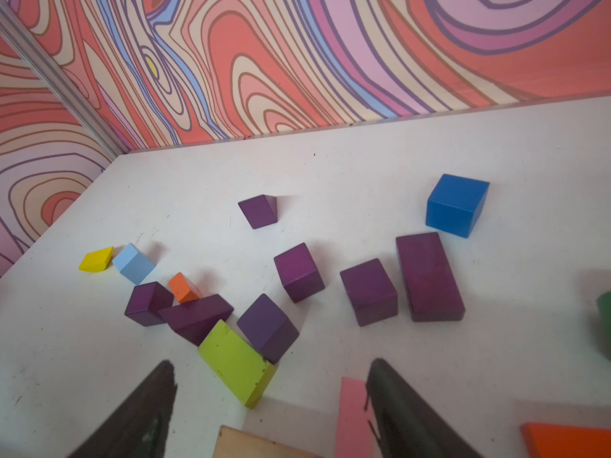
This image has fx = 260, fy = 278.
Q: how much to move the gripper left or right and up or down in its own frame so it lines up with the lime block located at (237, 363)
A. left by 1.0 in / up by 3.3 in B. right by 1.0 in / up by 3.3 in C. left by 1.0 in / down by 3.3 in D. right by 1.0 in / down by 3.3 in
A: C
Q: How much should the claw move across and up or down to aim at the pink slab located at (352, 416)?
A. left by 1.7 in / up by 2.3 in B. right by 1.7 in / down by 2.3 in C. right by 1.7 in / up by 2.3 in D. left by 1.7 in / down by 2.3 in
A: B
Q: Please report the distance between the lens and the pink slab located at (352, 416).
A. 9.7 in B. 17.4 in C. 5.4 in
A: C
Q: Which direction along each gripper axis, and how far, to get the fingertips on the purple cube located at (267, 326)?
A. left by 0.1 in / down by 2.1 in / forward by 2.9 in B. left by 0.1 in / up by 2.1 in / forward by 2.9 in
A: A
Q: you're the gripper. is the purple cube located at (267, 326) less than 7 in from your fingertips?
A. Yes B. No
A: A
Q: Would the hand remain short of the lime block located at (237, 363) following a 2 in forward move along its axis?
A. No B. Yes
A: B
